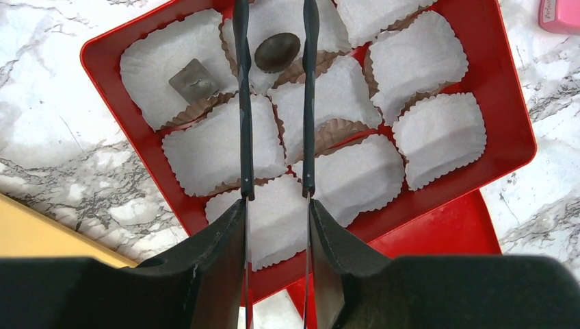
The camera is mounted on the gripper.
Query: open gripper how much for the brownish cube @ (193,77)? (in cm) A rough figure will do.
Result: 3cm
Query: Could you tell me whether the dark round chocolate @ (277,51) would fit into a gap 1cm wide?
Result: No
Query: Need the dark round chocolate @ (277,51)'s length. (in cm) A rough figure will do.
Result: 4cm
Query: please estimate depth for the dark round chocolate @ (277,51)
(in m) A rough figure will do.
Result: 0.22m
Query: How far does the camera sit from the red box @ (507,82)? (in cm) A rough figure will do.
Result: 21cm
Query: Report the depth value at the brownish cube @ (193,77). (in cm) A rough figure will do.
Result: 21cm
